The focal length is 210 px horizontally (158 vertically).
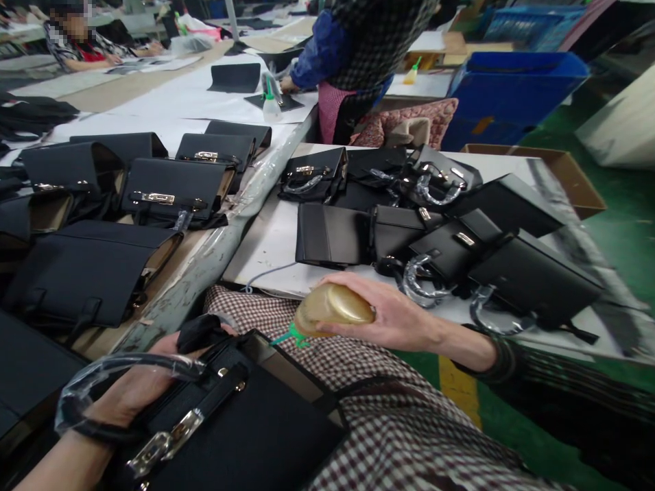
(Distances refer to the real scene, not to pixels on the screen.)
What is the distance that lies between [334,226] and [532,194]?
0.50 metres

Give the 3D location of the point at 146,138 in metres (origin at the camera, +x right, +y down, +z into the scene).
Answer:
(-0.433, -0.343, 0.433)

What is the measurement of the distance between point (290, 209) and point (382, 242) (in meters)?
0.30

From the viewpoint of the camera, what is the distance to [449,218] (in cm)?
60.8

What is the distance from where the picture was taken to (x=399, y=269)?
50.7 centimetres

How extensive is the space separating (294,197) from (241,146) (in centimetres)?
22.1

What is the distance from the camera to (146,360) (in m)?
0.17

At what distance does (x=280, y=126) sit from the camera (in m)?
0.72

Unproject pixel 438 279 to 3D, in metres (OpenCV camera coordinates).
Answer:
(0.236, 0.098, 0.528)

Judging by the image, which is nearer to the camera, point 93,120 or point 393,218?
point 393,218

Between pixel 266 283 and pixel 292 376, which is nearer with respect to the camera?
pixel 292 376

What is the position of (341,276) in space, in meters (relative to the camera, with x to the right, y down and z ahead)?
(0.013, 0.044, 0.238)

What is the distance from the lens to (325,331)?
21.2cm

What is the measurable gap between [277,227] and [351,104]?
670 mm

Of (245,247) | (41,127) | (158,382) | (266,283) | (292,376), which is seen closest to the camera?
(158,382)

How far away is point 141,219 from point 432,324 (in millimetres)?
521

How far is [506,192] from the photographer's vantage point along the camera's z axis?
0.62 m

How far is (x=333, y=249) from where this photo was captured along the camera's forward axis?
483 mm

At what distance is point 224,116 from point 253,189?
56.1 cm

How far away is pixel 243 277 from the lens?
48.0cm

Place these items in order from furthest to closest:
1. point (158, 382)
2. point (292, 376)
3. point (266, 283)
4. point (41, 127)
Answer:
point (41, 127) > point (266, 283) > point (292, 376) > point (158, 382)

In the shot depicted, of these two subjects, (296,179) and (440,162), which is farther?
(296,179)

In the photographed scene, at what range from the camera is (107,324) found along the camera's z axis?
0.815 feet
